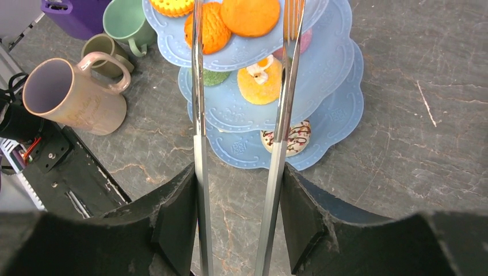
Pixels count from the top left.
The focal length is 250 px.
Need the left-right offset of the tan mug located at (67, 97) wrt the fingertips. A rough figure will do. Left 233 millimetres.
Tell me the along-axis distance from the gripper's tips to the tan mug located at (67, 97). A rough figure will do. About 169 millimetres.
